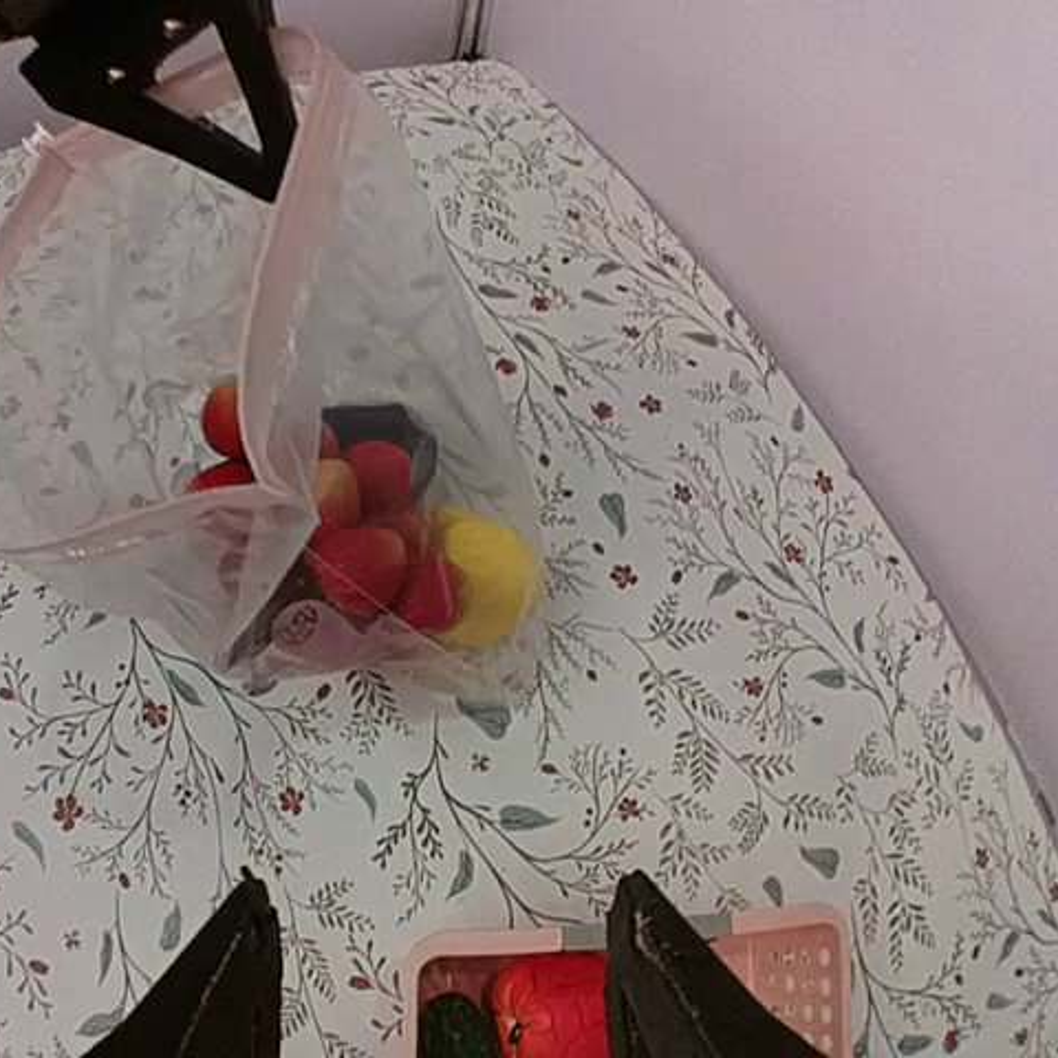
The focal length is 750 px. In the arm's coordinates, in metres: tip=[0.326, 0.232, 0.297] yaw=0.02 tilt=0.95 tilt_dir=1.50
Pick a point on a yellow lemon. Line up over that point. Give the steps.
Yellow lemon: pixel (499, 563)
Where the gripper would land: (371, 904)
Offset right in the picture ≈ 0.060 m
Offset up in the picture ≈ 0.164 m
Picture right, in the arm's axes = (cos(yaw), sin(yaw)) = (cos(0.02), sin(0.02)) = (1.000, 0.020)
Picture up, in the arm's axes = (-sin(yaw), cos(yaw)) = (-0.020, 1.000)
Move = offset right × picture right + offset up × picture up = 0.060 × (1.000, 0.020) + 0.164 × (-0.020, 1.000) = (0.057, 0.165) m
Target = tip + move = (0.326, 0.232) + (0.057, 0.165) = (0.383, 0.397) m
Distance to move = √(0.057² + 0.165²) = 0.175 m
Lined up before moving (within 0.02 m)? 0.175 ≥ 0.02, so no
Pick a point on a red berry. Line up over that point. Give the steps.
Red berry: pixel (380, 463)
Where the gripper would land: (371, 904)
Offset right in the picture ≈ -0.001 m
Offset up in the picture ≈ 0.191 m
Picture right, in the arm's axes = (cos(yaw), sin(yaw)) = (cos(0.02), sin(0.02)) = (1.000, 0.020)
Picture up, in the arm's axes = (-sin(yaw), cos(yaw)) = (-0.020, 1.000)
Move = offset right × picture right + offset up × picture up = -0.001 × (1.000, 0.020) + 0.191 × (-0.020, 1.000) = (-0.005, 0.191) m
Target = tip + move = (0.326, 0.232) + (-0.005, 0.191) = (0.321, 0.423) m
Distance to move = √((-0.005)² + 0.191²) = 0.191 m
Lined up before moving (within 0.02 m)? 0.191 ≥ 0.02, so no
